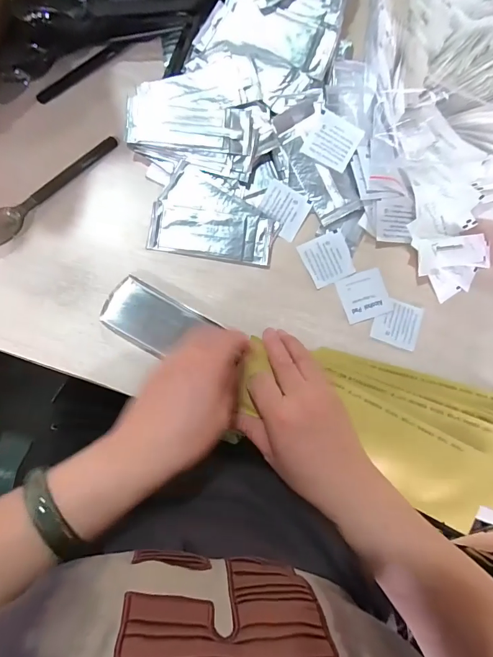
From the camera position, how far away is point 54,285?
352 mm

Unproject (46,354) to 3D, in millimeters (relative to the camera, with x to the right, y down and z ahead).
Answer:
(-183, 24, 340)

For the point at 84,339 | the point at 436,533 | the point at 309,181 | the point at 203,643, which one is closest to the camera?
the point at 203,643

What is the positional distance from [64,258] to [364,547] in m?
0.357

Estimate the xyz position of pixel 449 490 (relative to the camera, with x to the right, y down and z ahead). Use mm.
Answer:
(202, 161, 368)

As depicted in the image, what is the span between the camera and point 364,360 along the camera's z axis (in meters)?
0.382

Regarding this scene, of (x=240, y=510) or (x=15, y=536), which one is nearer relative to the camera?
(x=15, y=536)

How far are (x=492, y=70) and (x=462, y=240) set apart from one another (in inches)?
6.02

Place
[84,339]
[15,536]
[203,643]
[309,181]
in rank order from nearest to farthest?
[203,643]
[15,536]
[84,339]
[309,181]

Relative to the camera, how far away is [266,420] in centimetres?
30.0

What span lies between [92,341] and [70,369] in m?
0.032

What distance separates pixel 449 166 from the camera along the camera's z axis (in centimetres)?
37.2

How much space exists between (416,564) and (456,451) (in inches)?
6.01

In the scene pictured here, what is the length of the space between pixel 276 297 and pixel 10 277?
25.6cm

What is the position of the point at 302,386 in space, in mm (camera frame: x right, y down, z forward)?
(46, 48, 307)

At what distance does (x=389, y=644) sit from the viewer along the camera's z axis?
18.8 centimetres

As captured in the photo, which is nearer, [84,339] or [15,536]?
[15,536]

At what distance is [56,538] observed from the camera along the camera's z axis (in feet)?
0.752

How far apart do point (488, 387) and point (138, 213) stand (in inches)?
15.97

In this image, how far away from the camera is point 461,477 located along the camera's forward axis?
37.2 centimetres

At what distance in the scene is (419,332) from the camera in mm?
391

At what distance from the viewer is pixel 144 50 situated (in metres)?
0.389
